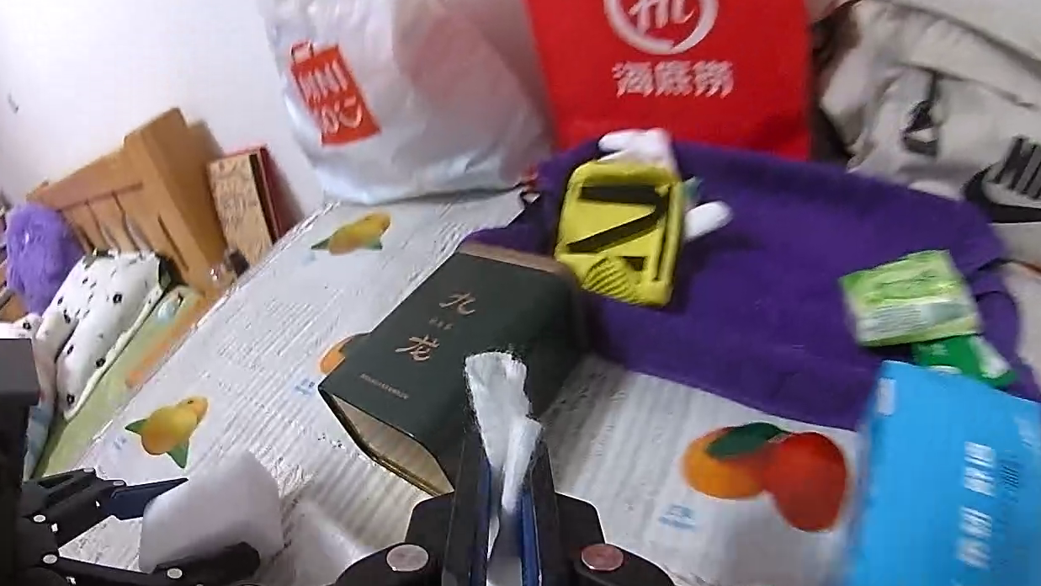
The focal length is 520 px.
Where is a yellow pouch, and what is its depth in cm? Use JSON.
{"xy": [620, 230], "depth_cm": 31.9}
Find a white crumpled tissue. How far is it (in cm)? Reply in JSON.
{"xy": [504, 407], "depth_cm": 11.9}
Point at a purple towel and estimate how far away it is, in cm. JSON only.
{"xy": [789, 272], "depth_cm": 29.9}
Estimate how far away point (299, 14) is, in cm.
35.3
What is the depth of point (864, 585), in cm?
11.6
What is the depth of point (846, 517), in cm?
18.3
